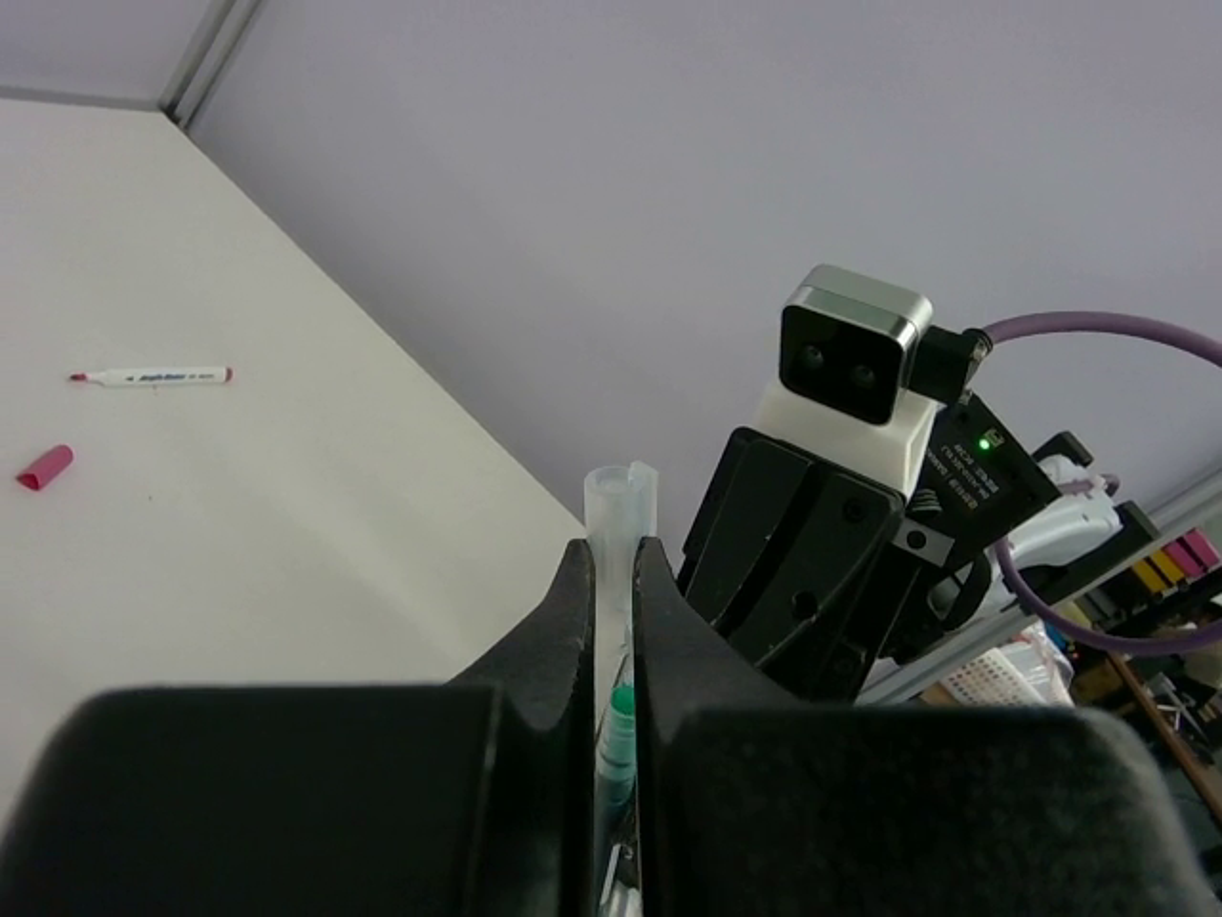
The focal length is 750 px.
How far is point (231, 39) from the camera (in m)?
0.772
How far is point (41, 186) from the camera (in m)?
0.569
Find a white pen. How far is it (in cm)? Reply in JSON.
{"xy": [163, 373], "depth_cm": 52.8}
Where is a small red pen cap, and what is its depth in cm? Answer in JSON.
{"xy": [44, 469], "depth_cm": 41.6}
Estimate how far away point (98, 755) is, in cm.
3.3
